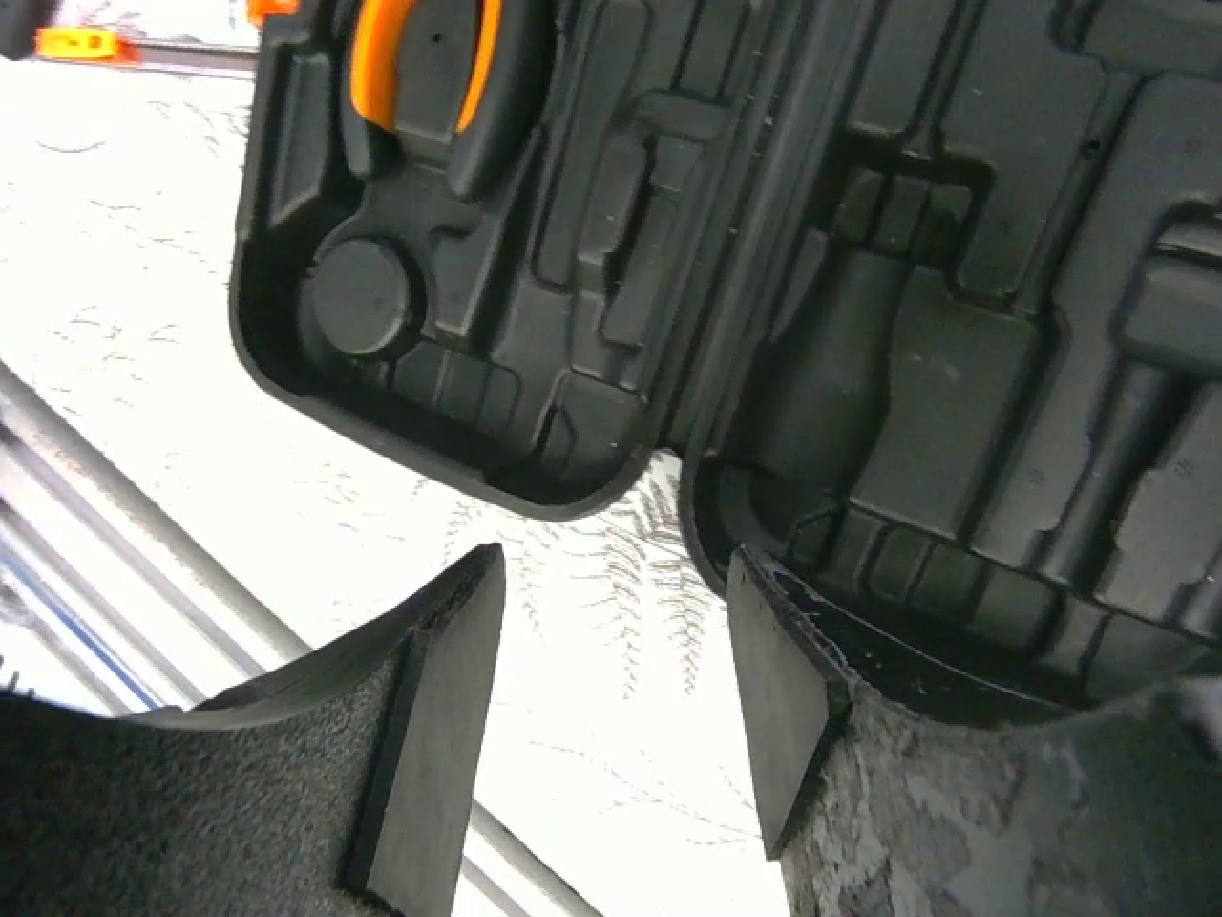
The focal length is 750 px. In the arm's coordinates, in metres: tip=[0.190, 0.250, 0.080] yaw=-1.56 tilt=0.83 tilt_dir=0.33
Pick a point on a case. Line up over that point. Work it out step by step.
Case: pixel (871, 256)
Spot straight below the gripper: (669, 527)
Offset right in the image ≈ 0.046 m
Offset up in the image ≈ 0.066 m
Image right, in the arm's axes = (cos(yaw), sin(yaw)) = (cos(-1.56), sin(-1.56)) = (0.011, -1.000)
Image up, in the arm's axes = (-sin(yaw), cos(yaw)) = (1.000, 0.011)
Move = offset right × image right + offset up × image up = 0.046 × (0.011, -1.000) + 0.066 × (1.000, 0.011) = (0.067, -0.045) m
New position = tip + move = (0.190, 0.250) + (0.067, -0.045) = (0.257, 0.205) m
Length of the move = √(0.067² + (-0.045)²) = 0.081 m
Lined up to begin with (within 0.02 m)? 0.081 ≥ 0.02, so no
